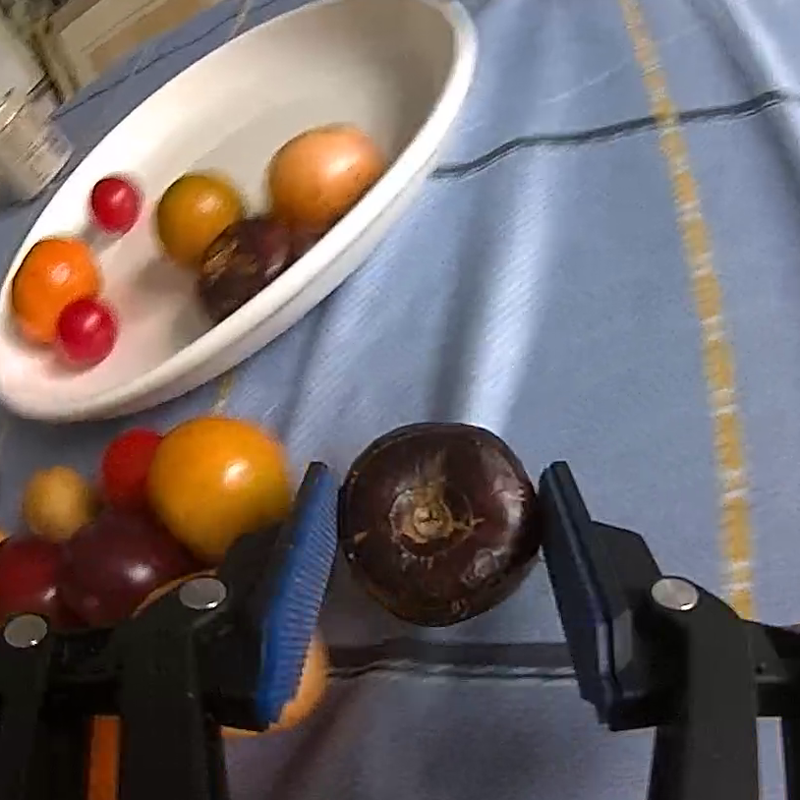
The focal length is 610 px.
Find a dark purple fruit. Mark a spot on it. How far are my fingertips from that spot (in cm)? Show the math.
Where the fingertips would meet: at (440, 496), depth ≈ 12.9 cm
Dark purple fruit: at (436, 501), depth ≈ 10.7 cm
Forward = object depth - fingertip depth = 10.7 - 12.9 = -2.2 cm
Right of the fingertips ≈ -0.1 cm
Down from the fingertips ≈ -0.5 cm
Distance = sqrt(forward^2 + right^2 + down^2) = sqrt((-2.2)^2 + (-0.1)^2 + (-0.5)^2) = 2.3 cm
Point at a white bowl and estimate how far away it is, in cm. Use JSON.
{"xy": [382, 62], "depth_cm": 26.6}
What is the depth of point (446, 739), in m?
0.106
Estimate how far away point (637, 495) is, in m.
0.124
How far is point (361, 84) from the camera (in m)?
0.270
